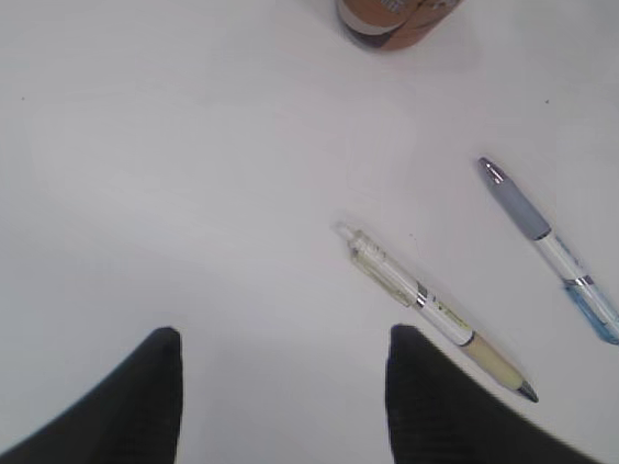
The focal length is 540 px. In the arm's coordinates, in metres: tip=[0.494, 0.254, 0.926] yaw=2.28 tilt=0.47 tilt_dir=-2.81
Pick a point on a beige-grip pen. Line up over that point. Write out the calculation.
Beige-grip pen: at (435, 313)
Going straight down, the gripper lands at: (223, 303)
Error right in the picture: about 0.112 m
Error up in the picture: about -0.004 m
Picture right, in the arm's axes = (cos(yaw), sin(yaw)) = (cos(2.28), sin(2.28)) = (-0.651, 0.759)
Picture up, in the arm's axes = (-sin(yaw), cos(yaw)) = (-0.759, -0.651)
Move = error right * picture right + error up * picture up = 0.112 * (-0.651, 0.759) + (-0.004) * (-0.759, -0.651) = (-0.070, 0.088) m
Goal = tip + move = (0.494, 0.254) + (-0.070, 0.088) = (0.424, 0.342) m
Distance to move = sqrt((-0.070)^2 + 0.088^2) = 0.112 m
Lined up to begin with (within 0.02 m)? 0.112 >= 0.02, so no
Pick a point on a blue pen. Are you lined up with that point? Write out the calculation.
Blue pen: at (555, 253)
Going straight down, the gripper lands at: (223, 303)
Error right in the picture: about 0.186 m
Error up in the picture: about 0.028 m
Picture right, in the arm's axes = (cos(yaw), sin(yaw)) = (cos(2.28), sin(2.28)) = (-0.651, 0.759)
Picture up, in the arm's axes = (-sin(yaw), cos(yaw)) = (-0.759, -0.651)
Move = error right * picture right + error up * picture up = 0.186 * (-0.651, 0.759) + 0.028 * (-0.759, -0.651) = (-0.142, 0.123) m
Goal = tip + move = (0.494, 0.254) + (-0.142, 0.123) = (0.352, 0.377) m
Distance to move = sqrt((-0.142)^2 + 0.123^2) = 0.188 m
Lined up (within 0.02 m)? 0.188 >= 0.02, so no
